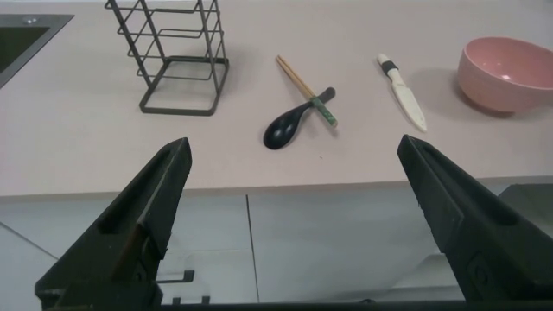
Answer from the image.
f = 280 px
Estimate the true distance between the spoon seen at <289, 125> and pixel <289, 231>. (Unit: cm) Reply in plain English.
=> Around 19.3 cm, point to point.
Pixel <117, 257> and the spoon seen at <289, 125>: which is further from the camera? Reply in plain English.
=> The spoon seen at <289, 125>, by depth.
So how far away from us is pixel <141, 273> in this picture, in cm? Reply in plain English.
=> That's 7.9 cm.
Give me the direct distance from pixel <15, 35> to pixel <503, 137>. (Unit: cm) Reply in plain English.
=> Close to 93.2 cm.
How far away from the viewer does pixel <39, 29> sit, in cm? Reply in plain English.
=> Somewhere near 60.9 cm.
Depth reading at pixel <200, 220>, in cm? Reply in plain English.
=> Around 42.3 cm.
